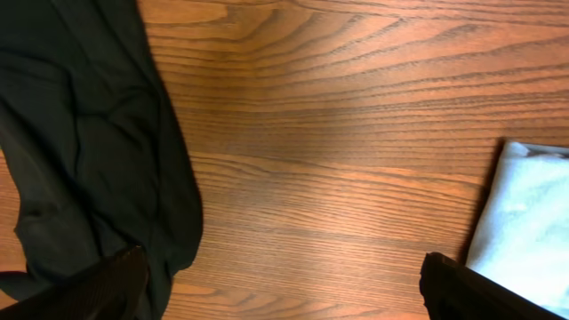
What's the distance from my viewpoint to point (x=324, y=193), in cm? 27 centimeters
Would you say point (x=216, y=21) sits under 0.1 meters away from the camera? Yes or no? no
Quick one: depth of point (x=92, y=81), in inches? 10 inches
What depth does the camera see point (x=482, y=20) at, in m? 0.21 meters
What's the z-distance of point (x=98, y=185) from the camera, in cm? 27 centimeters
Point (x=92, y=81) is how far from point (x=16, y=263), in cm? 26 centimeters
